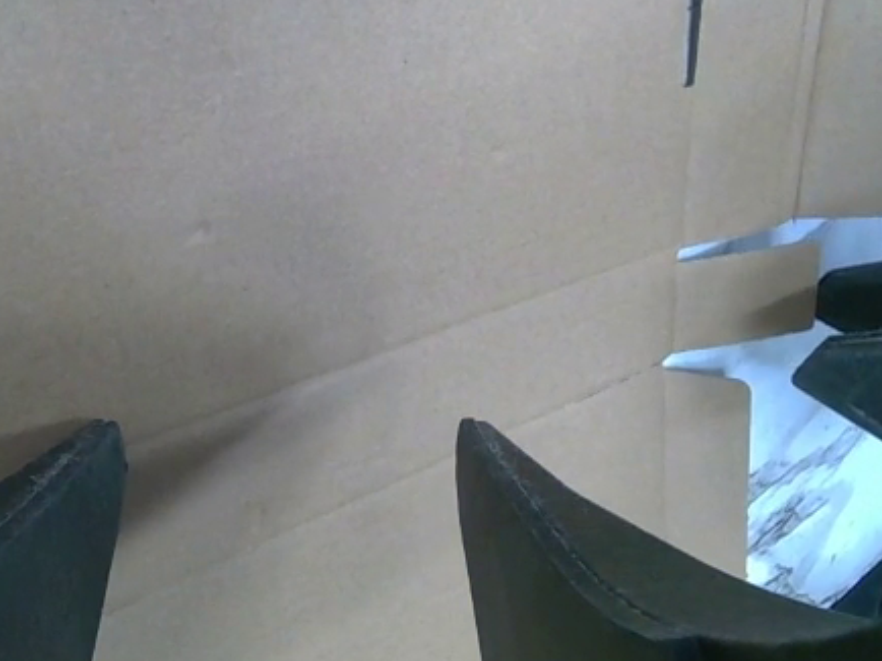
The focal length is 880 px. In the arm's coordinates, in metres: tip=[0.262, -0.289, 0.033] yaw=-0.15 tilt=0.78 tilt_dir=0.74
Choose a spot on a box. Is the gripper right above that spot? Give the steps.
Box: pixel (216, 135)
Where the gripper would land: (239, 406)
Error right in the image ≈ -0.004 m
Error up in the image ≈ 0.050 m
Image right, in the arm's axes = (cos(yaw), sin(yaw)) = (cos(-0.15), sin(-0.15)) = (0.989, -0.149)
Image up, in the arm's axes = (-sin(yaw), cos(yaw)) = (0.149, 0.989)
Move = error right × image right + error up × image up = -0.004 × (0.989, -0.149) + 0.050 × (0.149, 0.989) = (0.003, 0.050) m
Target = tip + move = (0.262, -0.289) + (0.003, 0.050) = (0.265, -0.239) m
Distance to move = √(0.003² + 0.050²) = 0.050 m
Lined up (within 0.02 m)? 0.050 ≥ 0.02, so no
